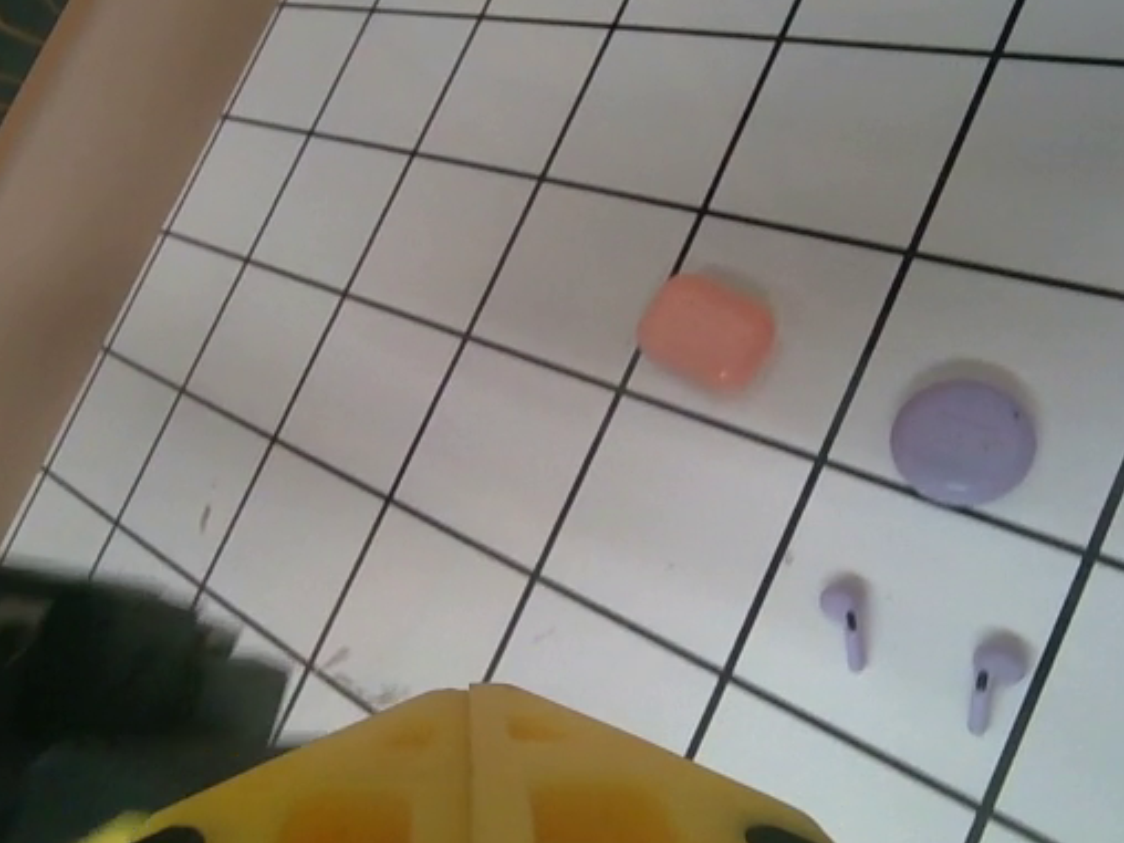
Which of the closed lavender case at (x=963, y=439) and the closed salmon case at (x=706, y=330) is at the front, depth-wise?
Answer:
Weighing the closed lavender case at (x=963, y=439) against the closed salmon case at (x=706, y=330) for camera distance, the nearer is the closed lavender case.
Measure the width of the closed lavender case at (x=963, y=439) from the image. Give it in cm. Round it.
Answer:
Edge to edge, the closed lavender case at (x=963, y=439) spans 5 centimetres.
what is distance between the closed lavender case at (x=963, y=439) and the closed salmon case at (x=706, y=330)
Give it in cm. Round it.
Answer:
The actual distance between the closed lavender case at (x=963, y=439) and the closed salmon case at (x=706, y=330) is close to 11 centimetres.
